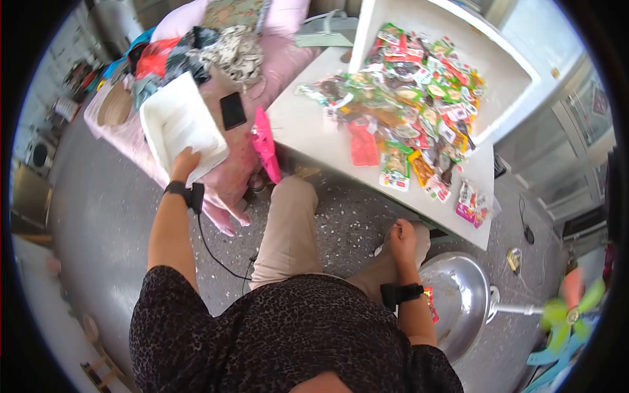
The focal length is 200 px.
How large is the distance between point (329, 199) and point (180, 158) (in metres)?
0.682

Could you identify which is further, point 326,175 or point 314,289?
point 326,175

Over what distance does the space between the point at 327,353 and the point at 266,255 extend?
1.046ft

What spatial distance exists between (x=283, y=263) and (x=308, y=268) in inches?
2.46

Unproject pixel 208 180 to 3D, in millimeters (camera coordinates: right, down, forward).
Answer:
(-312, -47, 520)

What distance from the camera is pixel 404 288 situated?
38.2 centimetres

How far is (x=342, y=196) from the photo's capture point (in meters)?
0.962

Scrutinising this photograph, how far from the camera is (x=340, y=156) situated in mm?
501

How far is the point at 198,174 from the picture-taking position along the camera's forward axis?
1.616 feet

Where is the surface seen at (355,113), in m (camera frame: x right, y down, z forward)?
(0.117, -0.245, 0.546)

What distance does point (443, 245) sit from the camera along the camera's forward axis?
905mm

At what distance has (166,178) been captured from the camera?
46.8cm

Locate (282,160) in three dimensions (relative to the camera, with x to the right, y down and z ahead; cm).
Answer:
(-11.0, -12.0, 64.8)

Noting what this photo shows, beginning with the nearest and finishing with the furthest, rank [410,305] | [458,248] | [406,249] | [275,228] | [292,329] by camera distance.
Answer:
1. [292,329]
2. [410,305]
3. [406,249]
4. [275,228]
5. [458,248]

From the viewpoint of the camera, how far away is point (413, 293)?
1.204 ft

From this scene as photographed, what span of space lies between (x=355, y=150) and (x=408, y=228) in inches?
9.29

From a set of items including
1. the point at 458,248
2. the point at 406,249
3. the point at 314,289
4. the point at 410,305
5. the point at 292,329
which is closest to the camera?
the point at 292,329

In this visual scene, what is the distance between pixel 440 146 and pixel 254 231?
817 mm

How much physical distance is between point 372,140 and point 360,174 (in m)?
0.103

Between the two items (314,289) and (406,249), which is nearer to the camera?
(314,289)

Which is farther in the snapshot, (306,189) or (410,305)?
(306,189)

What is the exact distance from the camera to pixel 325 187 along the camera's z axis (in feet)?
3.149

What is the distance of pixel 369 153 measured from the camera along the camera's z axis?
0.499m
